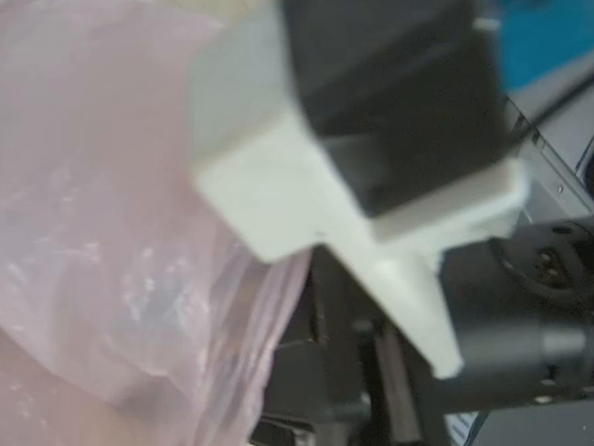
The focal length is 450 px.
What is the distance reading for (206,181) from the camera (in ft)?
0.209

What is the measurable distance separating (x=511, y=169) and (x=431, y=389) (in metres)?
0.062

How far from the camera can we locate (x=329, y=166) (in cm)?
6.5

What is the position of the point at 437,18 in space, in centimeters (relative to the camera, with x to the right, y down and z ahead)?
(1.7, -2.3, 6.2)

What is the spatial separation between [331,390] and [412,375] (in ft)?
0.069

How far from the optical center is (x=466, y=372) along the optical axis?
13.2 centimetres

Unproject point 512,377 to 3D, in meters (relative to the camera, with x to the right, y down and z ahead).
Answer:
(0.061, 0.042, 0.135)

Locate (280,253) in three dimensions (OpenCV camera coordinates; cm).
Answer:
(-0.3, 0.5, 7.7)

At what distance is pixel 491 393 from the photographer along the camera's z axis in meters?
0.137

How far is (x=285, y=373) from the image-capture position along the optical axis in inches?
4.79

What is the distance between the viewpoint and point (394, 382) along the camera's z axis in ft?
0.391

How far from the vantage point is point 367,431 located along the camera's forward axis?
4.86 inches

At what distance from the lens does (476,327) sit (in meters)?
0.132

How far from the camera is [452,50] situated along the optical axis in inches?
2.46
